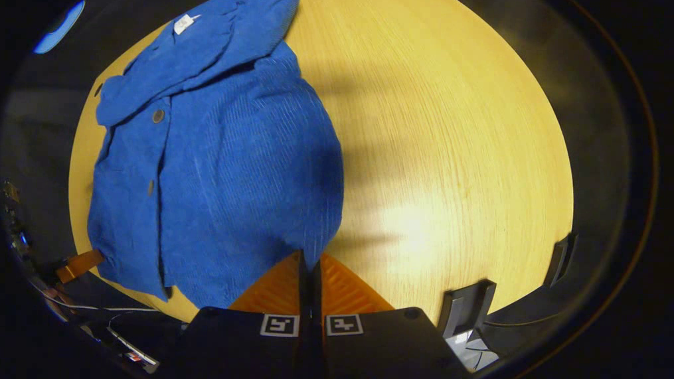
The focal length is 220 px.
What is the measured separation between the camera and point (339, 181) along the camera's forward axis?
0.171 meters

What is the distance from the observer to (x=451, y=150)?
0.173 meters

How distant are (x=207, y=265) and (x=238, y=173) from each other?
10.5 cm

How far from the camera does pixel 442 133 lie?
175 millimetres

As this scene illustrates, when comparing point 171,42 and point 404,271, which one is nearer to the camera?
point 404,271

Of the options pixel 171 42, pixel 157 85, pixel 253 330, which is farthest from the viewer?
pixel 171 42

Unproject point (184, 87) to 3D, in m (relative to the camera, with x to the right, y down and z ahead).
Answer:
(-0.175, -0.135, 0.173)

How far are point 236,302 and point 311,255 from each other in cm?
7.9

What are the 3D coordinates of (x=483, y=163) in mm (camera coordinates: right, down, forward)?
(144, -25, 170)

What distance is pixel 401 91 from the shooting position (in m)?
0.180

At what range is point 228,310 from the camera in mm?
67

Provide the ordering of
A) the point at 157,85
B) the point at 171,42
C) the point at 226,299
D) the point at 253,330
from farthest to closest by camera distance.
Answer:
the point at 171,42 > the point at 157,85 > the point at 226,299 > the point at 253,330

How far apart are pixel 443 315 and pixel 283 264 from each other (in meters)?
0.168

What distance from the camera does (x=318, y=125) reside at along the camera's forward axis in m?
0.172

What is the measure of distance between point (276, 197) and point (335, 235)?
60 millimetres

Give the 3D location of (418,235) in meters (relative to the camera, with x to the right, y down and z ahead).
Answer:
(0.071, 0.045, 0.169)

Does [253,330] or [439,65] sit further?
[439,65]

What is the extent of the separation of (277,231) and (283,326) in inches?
4.15

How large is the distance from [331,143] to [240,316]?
15.2cm

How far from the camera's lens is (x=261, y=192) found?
165mm

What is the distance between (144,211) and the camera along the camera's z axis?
0.168m

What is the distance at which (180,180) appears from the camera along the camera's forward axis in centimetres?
17.2

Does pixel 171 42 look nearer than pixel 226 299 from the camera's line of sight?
No
